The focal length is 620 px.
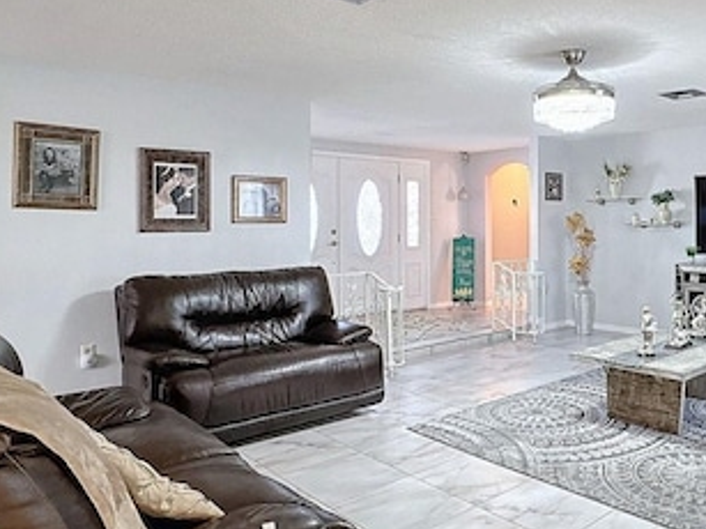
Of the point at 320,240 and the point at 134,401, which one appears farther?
the point at 320,240

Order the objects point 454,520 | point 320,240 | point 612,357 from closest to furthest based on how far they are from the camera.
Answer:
point 454,520
point 612,357
point 320,240

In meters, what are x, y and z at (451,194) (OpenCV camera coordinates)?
(1.51, -1.05, 8.94)

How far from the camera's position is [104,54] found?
405cm

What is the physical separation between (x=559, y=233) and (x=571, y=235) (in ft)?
0.47

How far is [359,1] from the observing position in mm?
2811

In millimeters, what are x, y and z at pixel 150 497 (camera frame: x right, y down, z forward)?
(-476, 577, 1750)

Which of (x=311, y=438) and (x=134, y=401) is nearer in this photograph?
(x=134, y=401)

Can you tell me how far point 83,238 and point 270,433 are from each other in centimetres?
189

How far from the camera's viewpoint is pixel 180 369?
154 inches

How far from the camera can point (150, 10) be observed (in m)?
3.16

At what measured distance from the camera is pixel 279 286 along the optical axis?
4807 millimetres

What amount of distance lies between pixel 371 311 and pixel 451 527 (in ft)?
14.0

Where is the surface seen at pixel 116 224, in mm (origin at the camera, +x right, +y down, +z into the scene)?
(-1574, -309, 4775)

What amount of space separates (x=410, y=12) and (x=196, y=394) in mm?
2377

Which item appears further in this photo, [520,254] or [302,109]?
[520,254]

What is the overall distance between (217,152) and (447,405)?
261cm

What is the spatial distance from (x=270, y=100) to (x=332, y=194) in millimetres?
2813

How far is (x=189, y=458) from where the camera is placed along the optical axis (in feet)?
8.15

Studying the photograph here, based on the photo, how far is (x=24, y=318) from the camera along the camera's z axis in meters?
4.52

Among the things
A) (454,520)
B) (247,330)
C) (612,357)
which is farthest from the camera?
(247,330)

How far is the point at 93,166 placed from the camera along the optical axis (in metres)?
4.63

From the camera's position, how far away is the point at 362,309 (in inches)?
283
